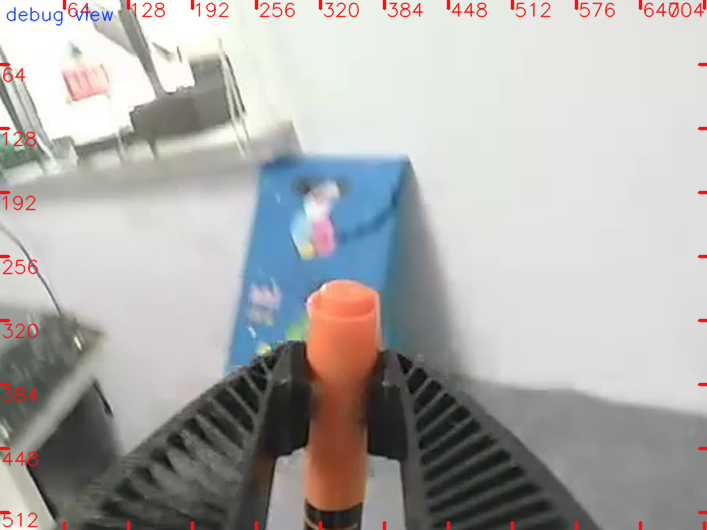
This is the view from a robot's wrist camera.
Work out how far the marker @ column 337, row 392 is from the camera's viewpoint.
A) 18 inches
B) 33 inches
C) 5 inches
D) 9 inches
C
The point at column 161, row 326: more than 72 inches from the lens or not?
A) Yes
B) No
B
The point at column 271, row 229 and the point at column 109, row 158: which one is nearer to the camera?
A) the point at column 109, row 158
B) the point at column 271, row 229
B
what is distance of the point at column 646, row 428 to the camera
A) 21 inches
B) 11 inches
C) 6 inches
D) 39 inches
A
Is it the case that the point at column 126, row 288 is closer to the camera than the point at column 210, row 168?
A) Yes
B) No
B
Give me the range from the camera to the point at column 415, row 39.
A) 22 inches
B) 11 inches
A
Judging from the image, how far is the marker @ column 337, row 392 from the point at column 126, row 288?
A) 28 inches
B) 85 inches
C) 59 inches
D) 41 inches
D
